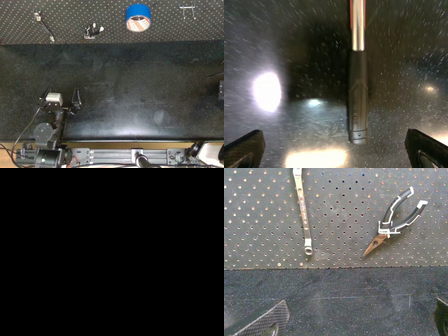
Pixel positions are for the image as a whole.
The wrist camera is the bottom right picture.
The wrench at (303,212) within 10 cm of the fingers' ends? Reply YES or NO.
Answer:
NO
